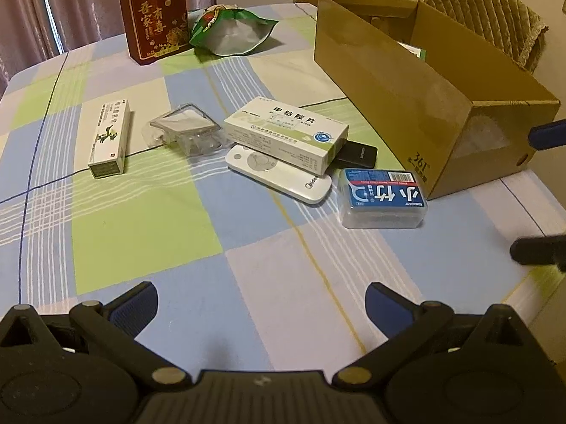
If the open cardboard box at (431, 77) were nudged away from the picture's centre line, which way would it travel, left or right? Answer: right
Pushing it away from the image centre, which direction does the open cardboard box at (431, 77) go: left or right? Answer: right
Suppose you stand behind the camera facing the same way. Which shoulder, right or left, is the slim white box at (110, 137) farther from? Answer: right
